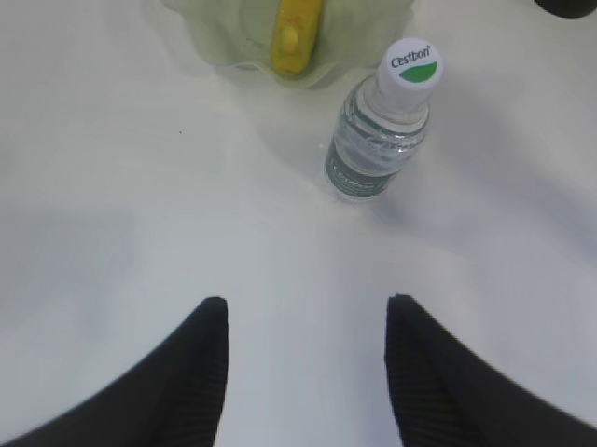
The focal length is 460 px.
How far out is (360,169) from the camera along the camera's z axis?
0.316 m

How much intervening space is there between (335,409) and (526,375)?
0.154 m

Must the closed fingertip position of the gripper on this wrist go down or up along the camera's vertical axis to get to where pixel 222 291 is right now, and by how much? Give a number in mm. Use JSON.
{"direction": "down", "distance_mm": 31}

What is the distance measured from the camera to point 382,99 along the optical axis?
0.845 ft

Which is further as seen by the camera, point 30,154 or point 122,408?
point 30,154

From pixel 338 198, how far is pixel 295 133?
0.072 meters

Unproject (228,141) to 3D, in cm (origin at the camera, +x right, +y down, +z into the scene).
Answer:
(-6.3, -6.1, 41.0)

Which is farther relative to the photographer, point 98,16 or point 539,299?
point 98,16

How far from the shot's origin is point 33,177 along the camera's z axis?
39.2 centimetres

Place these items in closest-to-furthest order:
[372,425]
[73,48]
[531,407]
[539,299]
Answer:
1. [531,407]
2. [372,425]
3. [539,299]
4. [73,48]

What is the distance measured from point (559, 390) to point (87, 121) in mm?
452

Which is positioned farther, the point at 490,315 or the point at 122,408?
the point at 490,315

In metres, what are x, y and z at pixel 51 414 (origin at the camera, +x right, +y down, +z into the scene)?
(-0.183, 0.153, 0.342)

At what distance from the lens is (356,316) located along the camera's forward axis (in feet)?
1.220

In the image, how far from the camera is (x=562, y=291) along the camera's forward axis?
0.385 meters

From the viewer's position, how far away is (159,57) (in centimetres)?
43.0

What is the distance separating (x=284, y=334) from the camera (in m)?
0.365

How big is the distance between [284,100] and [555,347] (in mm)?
310

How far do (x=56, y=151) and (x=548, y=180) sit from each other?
0.432 metres

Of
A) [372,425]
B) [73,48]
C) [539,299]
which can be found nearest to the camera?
[372,425]

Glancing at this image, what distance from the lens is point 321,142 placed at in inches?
16.26

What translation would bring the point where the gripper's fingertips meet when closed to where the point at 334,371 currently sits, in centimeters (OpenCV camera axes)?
(2.5, 9.2, 24.0)

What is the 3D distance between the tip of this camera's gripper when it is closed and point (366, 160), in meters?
0.200

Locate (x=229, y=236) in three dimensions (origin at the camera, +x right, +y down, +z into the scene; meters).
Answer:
(-0.058, 0.023, 0.386)

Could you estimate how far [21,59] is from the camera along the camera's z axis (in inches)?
16.64

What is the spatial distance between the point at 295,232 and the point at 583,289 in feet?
0.805

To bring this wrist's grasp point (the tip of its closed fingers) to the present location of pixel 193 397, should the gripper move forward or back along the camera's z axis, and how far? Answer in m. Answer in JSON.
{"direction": "back", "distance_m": 0.033}
